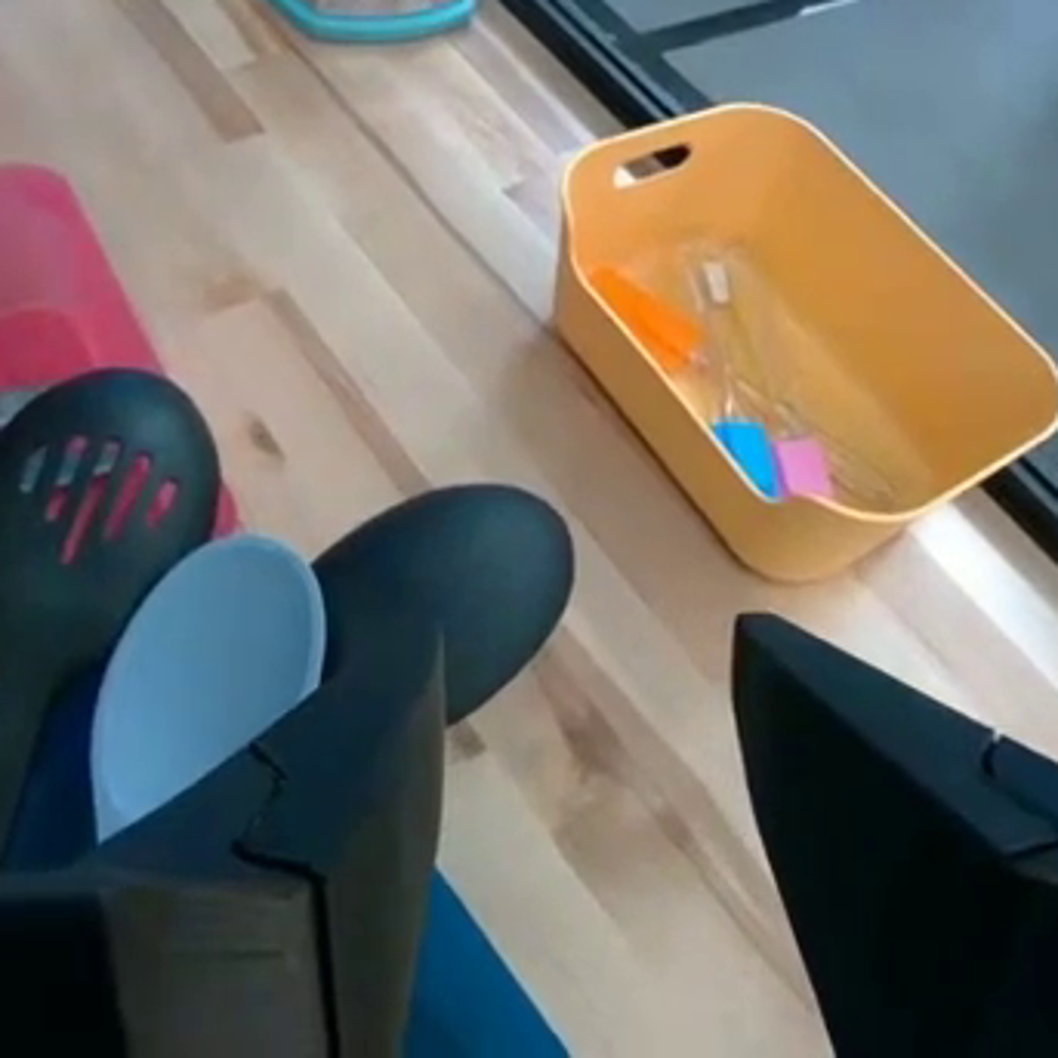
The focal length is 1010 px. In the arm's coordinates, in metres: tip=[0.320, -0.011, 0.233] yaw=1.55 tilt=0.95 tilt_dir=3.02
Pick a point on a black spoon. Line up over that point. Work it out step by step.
Black spoon: pixel (473, 578)
Going straight down, the gripper lands at: (458, 955)
Error right in the image ≈ 0.000 m
Error up in the image ≈ 0.102 m
Image right, in the arm's axes = (cos(yaw), sin(yaw)) = (cos(1.55), sin(1.55)) = (0.021, 1.000)
Image up, in the arm's axes = (-sin(yaw), cos(yaw)) = (-1.000, 0.021)
Move = error right × image right + error up × image up = 0.000 × (0.021, 1.000) + 0.102 × (-1.000, 0.021) = (-0.102, 0.002) m
New position = tip + move = (0.320, -0.011) + (-0.102, 0.002) = (0.218, -0.009) m
Distance to move = √((-0.102)² + 0.002²) = 0.102 m
Already lined up (within 0.02 m)? 0.102 ≥ 0.02, so no
